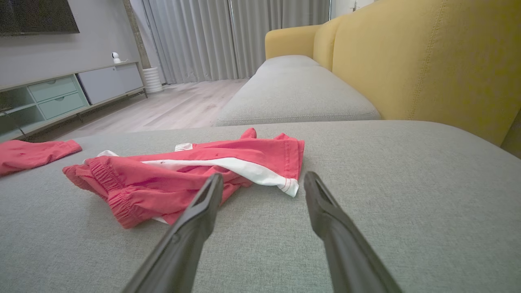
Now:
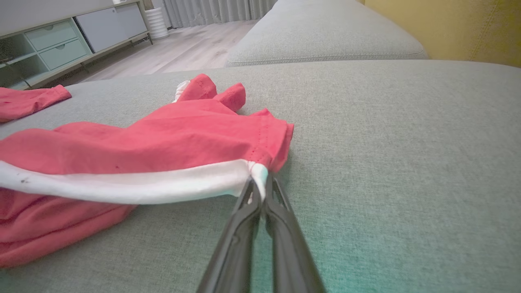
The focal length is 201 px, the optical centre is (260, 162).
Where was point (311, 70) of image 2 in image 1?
[282, 131]
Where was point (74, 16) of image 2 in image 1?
[76, 73]
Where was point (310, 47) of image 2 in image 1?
[285, 109]
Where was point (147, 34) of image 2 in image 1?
[143, 89]
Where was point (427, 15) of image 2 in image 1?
[376, 84]
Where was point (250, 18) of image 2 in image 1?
[237, 78]
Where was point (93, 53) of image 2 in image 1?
[90, 105]
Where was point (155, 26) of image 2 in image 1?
[151, 82]
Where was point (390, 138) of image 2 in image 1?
[332, 183]
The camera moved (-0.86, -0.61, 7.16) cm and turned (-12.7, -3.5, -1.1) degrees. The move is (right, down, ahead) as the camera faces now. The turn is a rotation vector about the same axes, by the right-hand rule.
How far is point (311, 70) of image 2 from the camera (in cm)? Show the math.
Match in image 1: (282, 131)
Lens distortion: small
With the camera's turn undone = (282, 131) rotated by (12.7, 3.5, 1.1) degrees = (297, 83)
Shift in x = 297 - 311 = -14 px
Pixels from centre = 297 - 260 = 37 px
Depth = (focal length * move right - pixels from centre * move ahead) / shift = (201 * (-0.86) - 37 * 7.16) / (-14) = (-172.86 - 264.92) / (-14) = -437.78 / (-14) = 31.3 cm
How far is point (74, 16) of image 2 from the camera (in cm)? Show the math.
Match in image 1: (76, 73)
Lens distortion: too large to triangulate
Estimated depth ~ 168.0 cm
